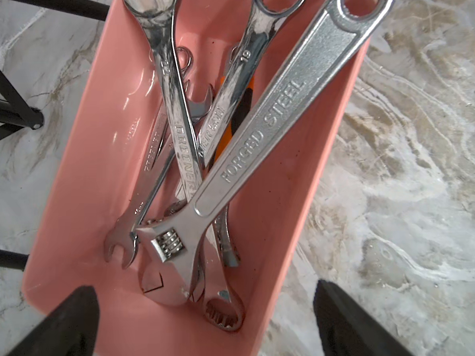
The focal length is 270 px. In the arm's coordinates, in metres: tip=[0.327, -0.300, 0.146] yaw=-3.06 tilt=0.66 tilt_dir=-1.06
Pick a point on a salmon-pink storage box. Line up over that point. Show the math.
Salmon-pink storage box: at (156, 339)
Where the gripper would land: (256, 230)
Gap right in the picture ≈ -0.057 m
Gap up in the picture ≈ -0.057 m
Picture right, in the arm's axes = (cos(yaw), sin(yaw)) = (cos(-3.06), sin(-3.06)) = (-0.997, -0.082)
Picture up, in the arm's axes = (-sin(yaw), cos(yaw)) = (0.082, -0.997)
Move = gap right · picture right + gap up · picture up = -0.057 · (-0.997, -0.082) + (-0.057) · (0.082, -0.997) = (0.052, 0.062) m
New position = tip + move = (0.327, -0.300) + (0.052, 0.062) = (0.379, -0.238) m
Distance to move = √(0.052² + 0.062²) = 0.081 m
Lined up to begin with (within 0.02 m)? 0.081 ≥ 0.02, so no
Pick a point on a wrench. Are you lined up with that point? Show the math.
Wrench: at (337, 32)
Where the gripper would land: (256, 230)
Gap right in the picture ≈ 0.054 m
Gap up in the picture ≈ 0.104 m
Picture right, in the arm's axes = (cos(yaw), sin(yaw)) = (cos(-3.06), sin(-3.06)) = (-0.997, -0.082)
Picture up, in the arm's axes = (-sin(yaw), cos(yaw)) = (0.082, -0.997)
Move = gap right · picture right + gap up · picture up = 0.054 · (-0.997, -0.082) + 0.104 · (0.082, -0.997) = (-0.045, -0.108) m
New position = tip + move = (0.327, -0.300) + (-0.045, -0.108) = (0.282, -0.408) m
Distance to move = √((-0.045)² + (-0.108)²) = 0.117 m
Lined up (within 0.02 m)? 0.117 ≥ 0.02, so no
